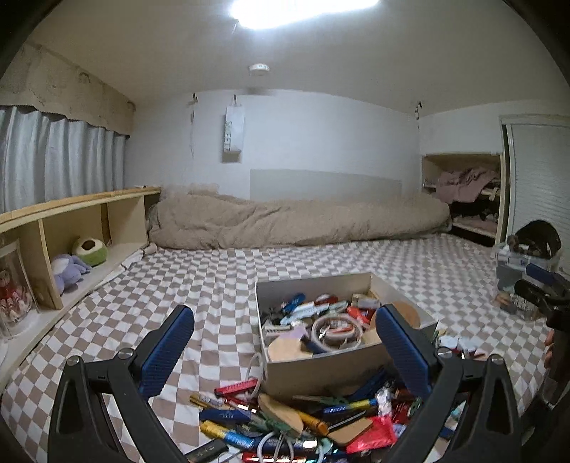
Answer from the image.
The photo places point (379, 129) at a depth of 138.6 centimetres.
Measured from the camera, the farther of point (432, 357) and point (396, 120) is point (396, 120).
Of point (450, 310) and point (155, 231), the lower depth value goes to point (450, 310).
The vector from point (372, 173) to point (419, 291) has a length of 109.7 centimetres.
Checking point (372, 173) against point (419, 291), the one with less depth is point (419, 291).
